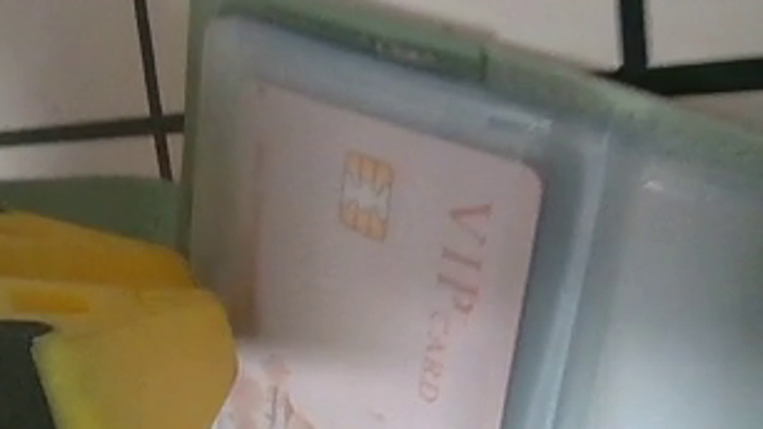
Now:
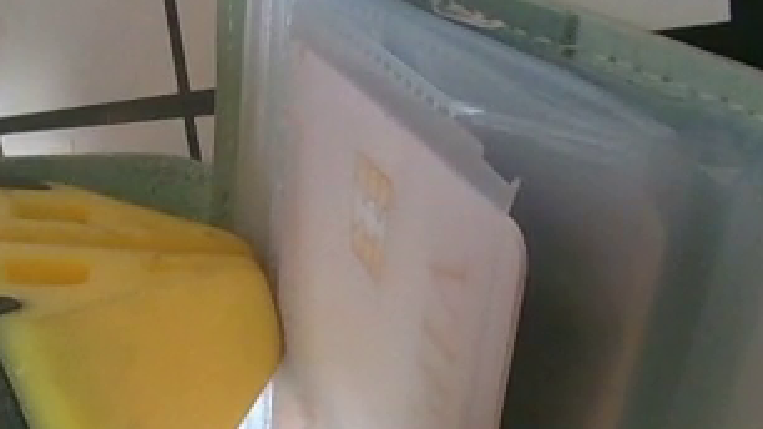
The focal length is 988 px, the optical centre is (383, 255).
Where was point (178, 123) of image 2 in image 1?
[148, 141]
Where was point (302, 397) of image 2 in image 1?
[281, 360]
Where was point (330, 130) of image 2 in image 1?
[313, 145]
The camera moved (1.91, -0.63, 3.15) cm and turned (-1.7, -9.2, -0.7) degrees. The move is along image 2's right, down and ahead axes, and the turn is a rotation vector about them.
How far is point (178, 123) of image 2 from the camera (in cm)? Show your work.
Same point in image 1: (148, 141)
Lens distortion: small
Without the rotation = (148, 141) rotated by (1.7, 9.2, 0.7) degrees = (312, 112)
Parallax in x = 312 - 178 = 134 px
Pixels from centre = 312 - 383 = -71 px
Depth = (focal length · move right - pixels from centre · move ahead) / parallax = (988 · 1.91 - (-71) · 3.15) / 134 = (1887.08 - (-223.65)) / 134 = 2110.73 / 134 = 15.8 cm
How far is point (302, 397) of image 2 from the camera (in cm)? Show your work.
Same point in image 1: (281, 360)
Lens distortion: small
Without the rotation = (281, 360) rotated by (1.7, 9.2, 0.7) degrees = (439, 330)
Parallax in x = 439 - 302 = 137 px
Pixels from centre = 439 - 383 = 56 px
Depth = (focal length · move right - pixels from centre · move ahead) / parallax = (988 · 1.91 - 56 · 3.15) / 137 = (1887.08 - 176.4) / 137 = 1710.68 / 137 = 12.5 cm
